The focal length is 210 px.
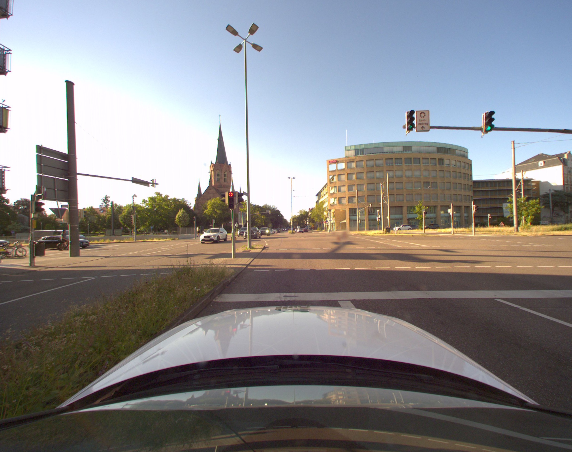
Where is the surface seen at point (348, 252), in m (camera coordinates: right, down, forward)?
(3.06, 1.46, 11.25)

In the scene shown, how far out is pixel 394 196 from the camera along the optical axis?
6251cm

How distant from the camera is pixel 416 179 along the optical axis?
62.4m

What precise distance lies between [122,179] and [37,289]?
602 inches

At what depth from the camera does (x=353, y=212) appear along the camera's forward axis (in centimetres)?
6492

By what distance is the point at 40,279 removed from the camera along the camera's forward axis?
294 inches

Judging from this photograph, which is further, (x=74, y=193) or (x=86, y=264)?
(x=74, y=193)

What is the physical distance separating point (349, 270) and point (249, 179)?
31.9ft

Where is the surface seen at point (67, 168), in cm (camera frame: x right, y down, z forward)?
(-1509, -372, 1448)

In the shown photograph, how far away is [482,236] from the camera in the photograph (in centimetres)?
2086

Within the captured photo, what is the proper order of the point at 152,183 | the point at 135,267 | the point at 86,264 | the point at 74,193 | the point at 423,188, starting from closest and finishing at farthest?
the point at 135,267 < the point at 86,264 < the point at 74,193 < the point at 152,183 < the point at 423,188

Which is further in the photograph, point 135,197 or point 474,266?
point 135,197

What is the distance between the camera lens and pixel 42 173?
42.8 ft

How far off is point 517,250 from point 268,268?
13562 mm

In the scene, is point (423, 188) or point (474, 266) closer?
point (474, 266)

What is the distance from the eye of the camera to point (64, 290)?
591 centimetres

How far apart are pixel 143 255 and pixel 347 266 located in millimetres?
13425

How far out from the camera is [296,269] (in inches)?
293

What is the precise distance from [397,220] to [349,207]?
46.3ft

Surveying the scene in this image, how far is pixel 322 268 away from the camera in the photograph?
7464 millimetres

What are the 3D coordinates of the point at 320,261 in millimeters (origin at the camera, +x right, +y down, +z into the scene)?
(1268, 1507, 8992)

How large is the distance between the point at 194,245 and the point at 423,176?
2605 inches

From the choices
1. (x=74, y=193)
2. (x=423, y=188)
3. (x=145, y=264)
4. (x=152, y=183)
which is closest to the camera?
(x=145, y=264)
